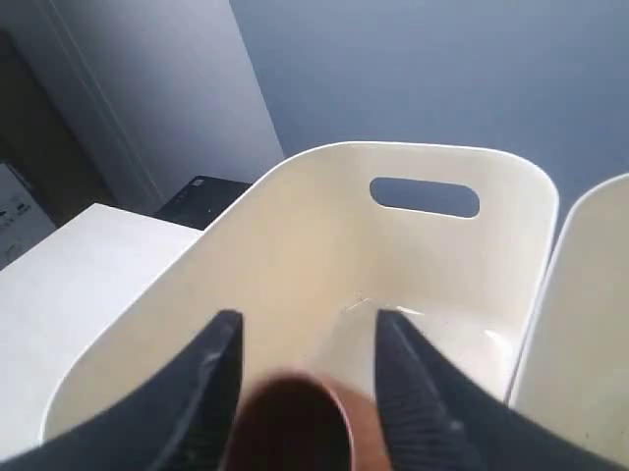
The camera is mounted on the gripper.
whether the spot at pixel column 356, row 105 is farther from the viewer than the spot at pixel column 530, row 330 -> Yes
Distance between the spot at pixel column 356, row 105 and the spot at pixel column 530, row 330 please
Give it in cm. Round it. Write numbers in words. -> Fifty-nine centimetres
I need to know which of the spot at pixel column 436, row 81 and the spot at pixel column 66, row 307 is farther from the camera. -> The spot at pixel column 436, row 81
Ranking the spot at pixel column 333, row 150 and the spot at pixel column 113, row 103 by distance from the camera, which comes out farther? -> The spot at pixel column 113, row 103
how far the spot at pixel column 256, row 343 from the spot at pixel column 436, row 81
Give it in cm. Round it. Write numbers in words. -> Forty-three centimetres
